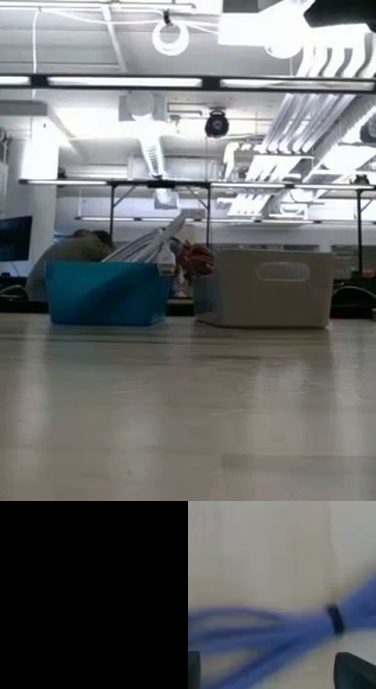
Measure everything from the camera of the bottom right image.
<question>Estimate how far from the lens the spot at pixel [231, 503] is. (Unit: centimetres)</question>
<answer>~16.5 cm</answer>
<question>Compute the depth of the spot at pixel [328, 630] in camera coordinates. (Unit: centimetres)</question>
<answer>~17.1 cm</answer>
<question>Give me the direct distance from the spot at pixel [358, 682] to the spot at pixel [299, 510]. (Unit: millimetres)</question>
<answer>~108 mm</answer>
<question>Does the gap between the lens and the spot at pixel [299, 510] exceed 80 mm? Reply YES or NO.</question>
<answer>YES</answer>
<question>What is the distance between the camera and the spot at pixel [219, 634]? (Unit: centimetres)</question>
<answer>~15.9 cm</answer>
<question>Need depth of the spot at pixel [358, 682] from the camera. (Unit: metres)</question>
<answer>~0.090 m</answer>
